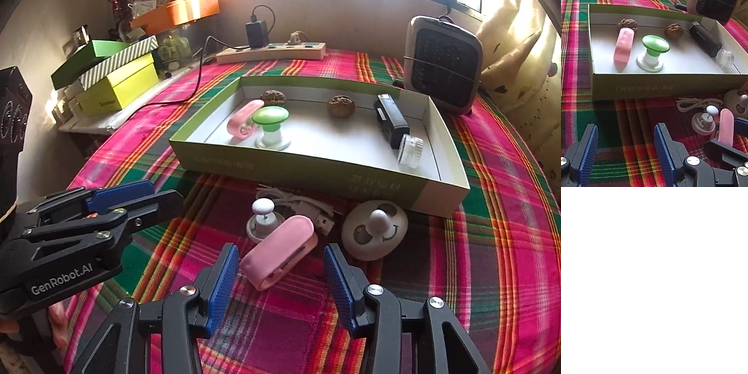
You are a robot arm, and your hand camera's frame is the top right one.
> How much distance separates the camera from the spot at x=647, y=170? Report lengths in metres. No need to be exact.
Somewhere near 0.13 metres.
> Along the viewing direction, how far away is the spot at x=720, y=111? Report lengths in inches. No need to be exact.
The spot at x=720, y=111 sits about 7 inches away.
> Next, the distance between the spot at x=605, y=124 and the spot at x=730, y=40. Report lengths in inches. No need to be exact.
Approximately 10 inches.
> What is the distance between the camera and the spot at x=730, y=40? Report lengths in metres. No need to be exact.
It's 0.28 metres away.
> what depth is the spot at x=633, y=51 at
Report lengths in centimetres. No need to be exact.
Its depth is about 22 centimetres.
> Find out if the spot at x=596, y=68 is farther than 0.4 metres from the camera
Nope
